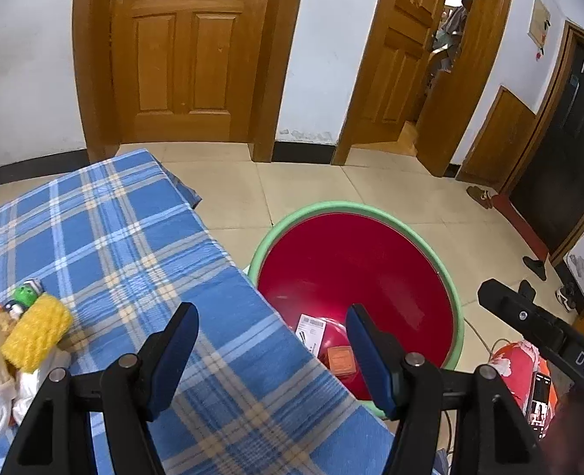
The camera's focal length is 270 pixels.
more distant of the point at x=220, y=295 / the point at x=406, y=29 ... the point at x=406, y=29
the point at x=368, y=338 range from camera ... 9.0 cm
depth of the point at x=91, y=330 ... 14.9 cm
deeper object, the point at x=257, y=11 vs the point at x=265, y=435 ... the point at x=257, y=11
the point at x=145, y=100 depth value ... 112.7 cm
